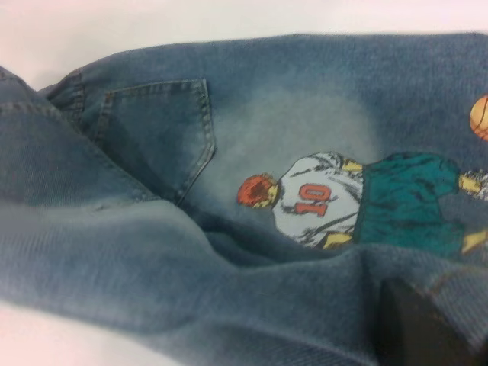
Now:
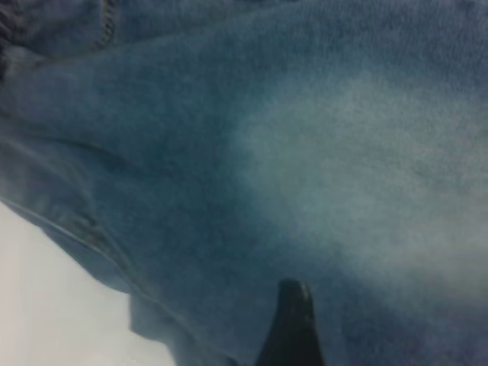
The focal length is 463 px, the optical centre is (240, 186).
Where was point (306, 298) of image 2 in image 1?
on the gripper
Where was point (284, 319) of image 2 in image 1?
on the gripper
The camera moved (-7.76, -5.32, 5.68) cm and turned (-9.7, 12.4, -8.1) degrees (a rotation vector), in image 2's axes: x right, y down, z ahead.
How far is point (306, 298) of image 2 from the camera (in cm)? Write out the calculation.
In image 1: it moves with the camera, so can't triangulate
Estimated depth ≈ 11.1 cm
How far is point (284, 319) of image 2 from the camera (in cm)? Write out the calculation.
In image 1: it moves with the camera, so can't triangulate
Estimated depth ≈ 10.3 cm
